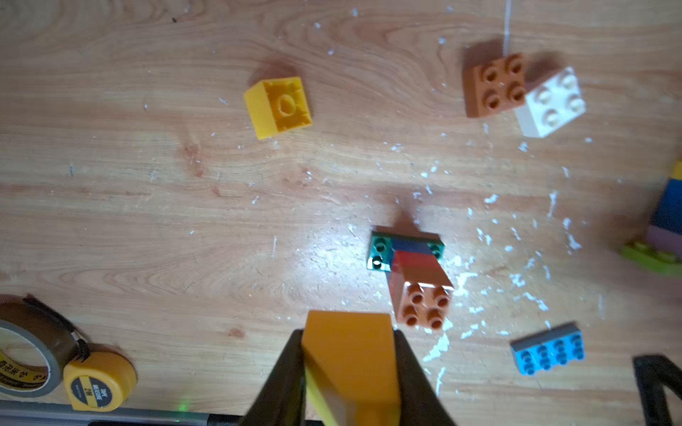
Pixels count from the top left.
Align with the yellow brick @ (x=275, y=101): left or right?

left

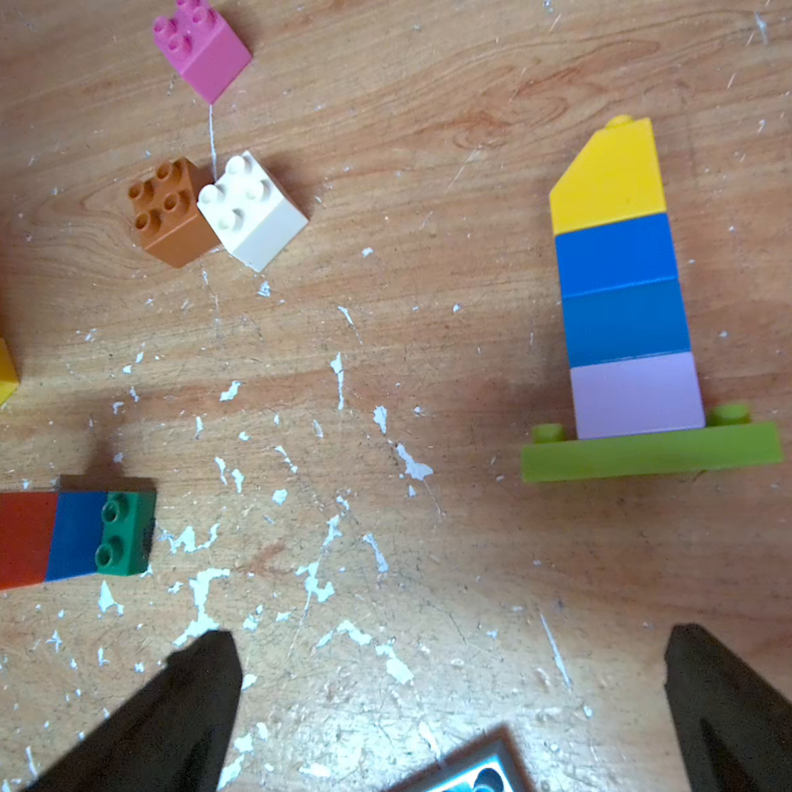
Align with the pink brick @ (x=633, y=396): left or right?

right

